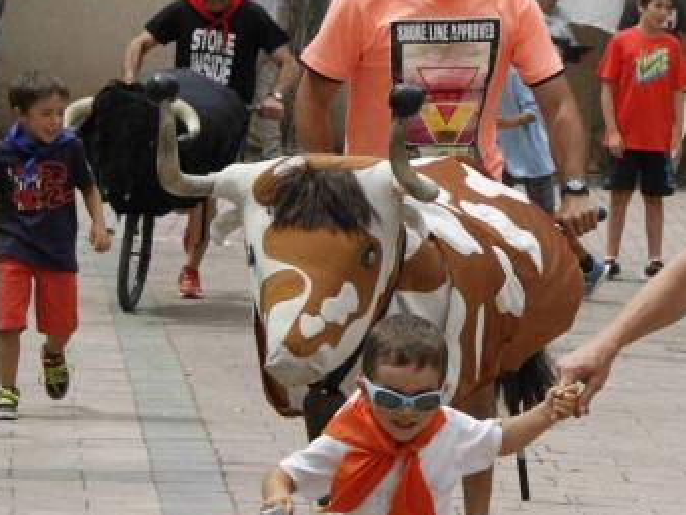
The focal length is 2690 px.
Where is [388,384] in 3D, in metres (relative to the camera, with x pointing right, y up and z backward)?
(0.09, -0.26, -5.56)

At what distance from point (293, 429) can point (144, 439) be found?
2.10 ft

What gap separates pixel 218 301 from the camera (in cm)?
1418

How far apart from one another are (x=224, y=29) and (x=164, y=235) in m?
3.34

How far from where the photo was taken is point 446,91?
7.89 metres

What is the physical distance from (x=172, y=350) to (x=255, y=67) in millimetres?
2377

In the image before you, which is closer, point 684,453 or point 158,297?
point 684,453

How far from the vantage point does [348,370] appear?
6.84 meters

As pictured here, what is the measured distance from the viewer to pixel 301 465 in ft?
18.3

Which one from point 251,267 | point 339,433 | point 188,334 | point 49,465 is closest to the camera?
point 339,433

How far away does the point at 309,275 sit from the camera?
6609 mm

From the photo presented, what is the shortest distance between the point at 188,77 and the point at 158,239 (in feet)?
12.3

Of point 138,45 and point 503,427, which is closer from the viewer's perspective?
point 503,427

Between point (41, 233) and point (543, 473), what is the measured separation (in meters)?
2.29

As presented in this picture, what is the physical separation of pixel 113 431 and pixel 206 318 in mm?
3370

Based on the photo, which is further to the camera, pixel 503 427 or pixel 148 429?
pixel 148 429

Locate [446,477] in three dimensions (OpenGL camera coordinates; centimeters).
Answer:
(22, -47, -573)

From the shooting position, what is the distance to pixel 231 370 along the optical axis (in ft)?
38.9

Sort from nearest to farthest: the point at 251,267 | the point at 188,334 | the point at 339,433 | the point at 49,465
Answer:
the point at 339,433
the point at 251,267
the point at 49,465
the point at 188,334

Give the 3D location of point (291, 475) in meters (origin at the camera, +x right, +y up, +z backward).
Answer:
(-0.11, -0.45, -5.56)

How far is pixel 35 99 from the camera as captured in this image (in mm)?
10619

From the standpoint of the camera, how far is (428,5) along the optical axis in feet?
25.6

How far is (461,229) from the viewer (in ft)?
24.2
